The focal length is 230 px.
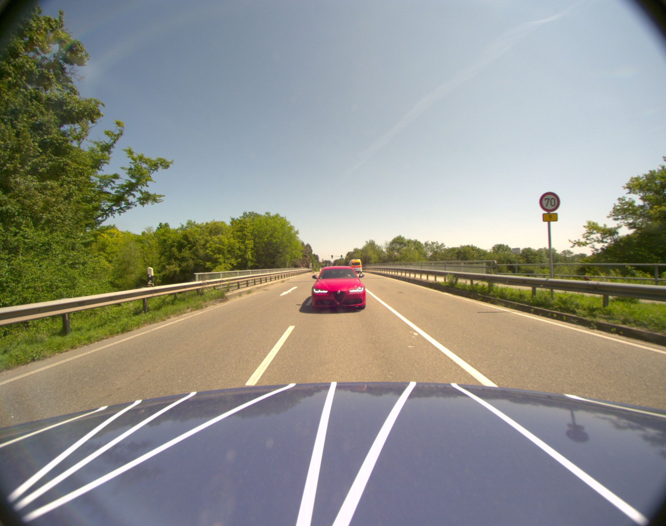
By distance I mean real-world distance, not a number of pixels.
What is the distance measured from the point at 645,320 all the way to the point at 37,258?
49.7 ft

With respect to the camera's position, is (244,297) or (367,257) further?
(367,257)

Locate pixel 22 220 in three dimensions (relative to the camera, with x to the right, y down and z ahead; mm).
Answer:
(-9030, -1315, 6776)

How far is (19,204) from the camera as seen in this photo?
810 cm

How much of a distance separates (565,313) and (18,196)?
50.8 feet

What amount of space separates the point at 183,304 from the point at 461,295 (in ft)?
37.0

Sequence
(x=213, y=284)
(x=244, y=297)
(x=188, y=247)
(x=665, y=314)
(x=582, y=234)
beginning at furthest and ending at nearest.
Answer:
(x=188, y=247), (x=582, y=234), (x=244, y=297), (x=213, y=284), (x=665, y=314)

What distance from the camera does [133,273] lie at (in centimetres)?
4182

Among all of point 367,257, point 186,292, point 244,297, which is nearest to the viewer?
point 186,292

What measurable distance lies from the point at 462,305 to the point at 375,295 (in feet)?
13.6

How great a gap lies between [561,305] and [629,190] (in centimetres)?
2271

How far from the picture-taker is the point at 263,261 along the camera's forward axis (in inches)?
2572

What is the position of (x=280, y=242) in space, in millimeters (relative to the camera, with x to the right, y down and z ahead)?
(-12680, -5464, 54719)

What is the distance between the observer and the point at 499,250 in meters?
73.3

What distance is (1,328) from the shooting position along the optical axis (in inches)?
151

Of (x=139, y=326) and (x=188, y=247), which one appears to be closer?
(x=139, y=326)

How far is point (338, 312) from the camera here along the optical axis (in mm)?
7980

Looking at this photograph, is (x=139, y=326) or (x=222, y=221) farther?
(x=222, y=221)

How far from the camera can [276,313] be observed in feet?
26.7

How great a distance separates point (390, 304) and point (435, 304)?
1.65 metres

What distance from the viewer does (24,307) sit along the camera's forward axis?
19.9 ft

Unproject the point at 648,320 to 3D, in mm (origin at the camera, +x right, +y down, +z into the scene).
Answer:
(6574, 1136, 4886)

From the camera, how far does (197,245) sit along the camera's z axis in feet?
142
